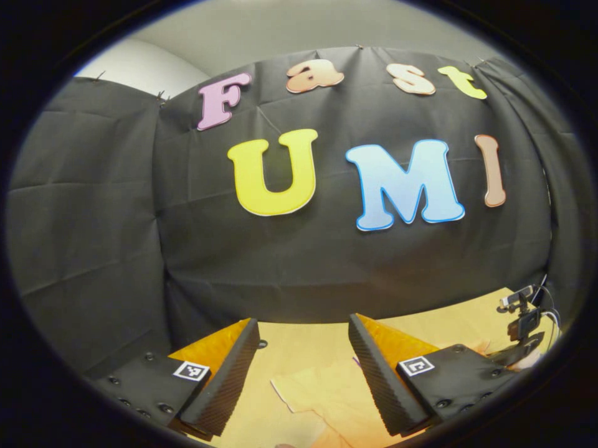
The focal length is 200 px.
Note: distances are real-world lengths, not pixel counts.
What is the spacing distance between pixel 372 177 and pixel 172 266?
1.034 metres

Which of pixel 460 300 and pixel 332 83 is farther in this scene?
pixel 332 83

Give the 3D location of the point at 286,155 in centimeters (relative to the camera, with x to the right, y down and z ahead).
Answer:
(-5.3, -31.6, 76.9)

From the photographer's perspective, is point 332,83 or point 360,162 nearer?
point 360,162

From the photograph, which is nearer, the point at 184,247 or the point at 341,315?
the point at 341,315

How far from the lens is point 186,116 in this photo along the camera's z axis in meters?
0.925

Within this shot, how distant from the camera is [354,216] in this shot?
673 mm

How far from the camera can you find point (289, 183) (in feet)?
2.506

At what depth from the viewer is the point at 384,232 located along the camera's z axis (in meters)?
0.637

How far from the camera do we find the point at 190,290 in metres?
0.824

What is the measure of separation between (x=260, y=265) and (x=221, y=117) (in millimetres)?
899

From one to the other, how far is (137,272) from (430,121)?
5.123 feet

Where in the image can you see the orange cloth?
[326,398]

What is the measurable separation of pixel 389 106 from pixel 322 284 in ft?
2.929

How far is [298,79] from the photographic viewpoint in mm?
808

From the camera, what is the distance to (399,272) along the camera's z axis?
61.8 cm

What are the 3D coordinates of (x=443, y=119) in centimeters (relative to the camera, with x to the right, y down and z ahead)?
(63.9, -53.4, 59.2)

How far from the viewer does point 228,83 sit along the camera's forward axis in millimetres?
884
